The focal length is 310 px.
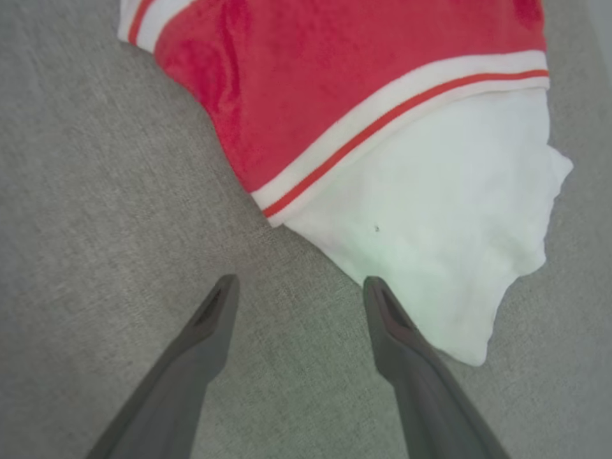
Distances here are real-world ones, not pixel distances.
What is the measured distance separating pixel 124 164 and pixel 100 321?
5.9cm

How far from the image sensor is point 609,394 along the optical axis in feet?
0.677

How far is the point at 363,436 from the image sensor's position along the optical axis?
13.8 centimetres

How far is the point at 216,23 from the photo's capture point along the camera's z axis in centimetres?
11.1

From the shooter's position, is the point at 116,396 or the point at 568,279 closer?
the point at 116,396

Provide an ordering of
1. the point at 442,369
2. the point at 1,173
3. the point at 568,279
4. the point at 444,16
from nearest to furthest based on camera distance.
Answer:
1. the point at 442,369
2. the point at 1,173
3. the point at 444,16
4. the point at 568,279

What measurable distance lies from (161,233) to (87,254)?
27mm

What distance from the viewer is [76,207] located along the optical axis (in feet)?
0.358

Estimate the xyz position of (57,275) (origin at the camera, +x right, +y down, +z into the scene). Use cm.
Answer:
(-8.9, 1.6, 10.7)

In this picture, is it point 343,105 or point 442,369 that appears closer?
point 442,369

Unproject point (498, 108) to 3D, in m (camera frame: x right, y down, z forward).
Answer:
(0.085, -0.053, 0.143)

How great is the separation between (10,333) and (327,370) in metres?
0.121

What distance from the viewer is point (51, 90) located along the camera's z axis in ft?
0.352

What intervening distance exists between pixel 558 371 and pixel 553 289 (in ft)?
0.169

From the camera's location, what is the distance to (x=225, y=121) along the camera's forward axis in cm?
11.3

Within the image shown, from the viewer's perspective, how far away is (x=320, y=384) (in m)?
0.133

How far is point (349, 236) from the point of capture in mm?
126

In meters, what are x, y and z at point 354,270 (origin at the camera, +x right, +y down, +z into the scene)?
(0.021, 0.018, 0.134)

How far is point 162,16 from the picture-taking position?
0.366 feet

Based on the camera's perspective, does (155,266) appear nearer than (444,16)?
Yes

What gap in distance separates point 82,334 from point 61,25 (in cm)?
11.0

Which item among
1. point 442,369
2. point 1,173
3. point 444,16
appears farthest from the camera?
point 444,16

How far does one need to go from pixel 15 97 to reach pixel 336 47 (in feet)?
0.377
